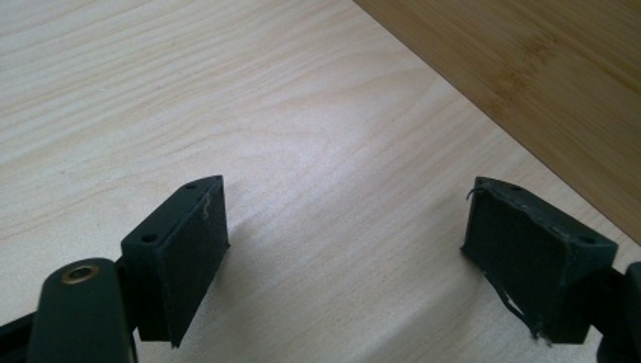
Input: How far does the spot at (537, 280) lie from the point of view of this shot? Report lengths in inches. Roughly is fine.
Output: 3
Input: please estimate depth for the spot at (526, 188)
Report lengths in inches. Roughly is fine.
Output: 4
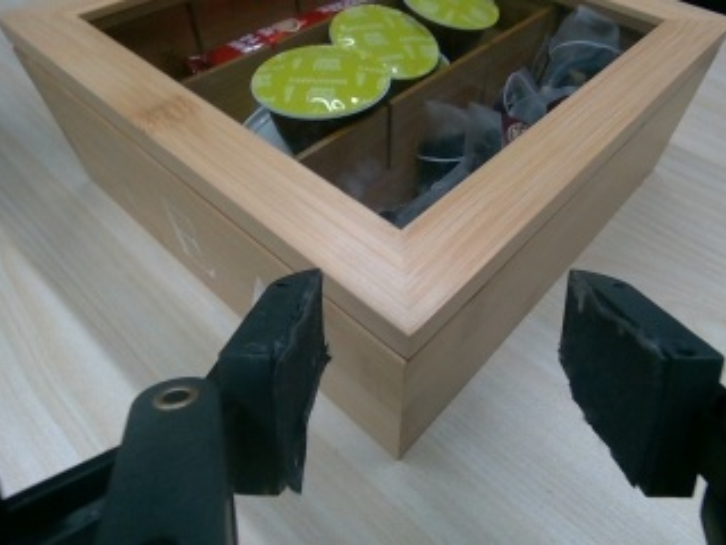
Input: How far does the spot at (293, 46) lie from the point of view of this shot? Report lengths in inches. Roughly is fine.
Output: 9
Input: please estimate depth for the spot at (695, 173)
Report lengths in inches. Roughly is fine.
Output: 11
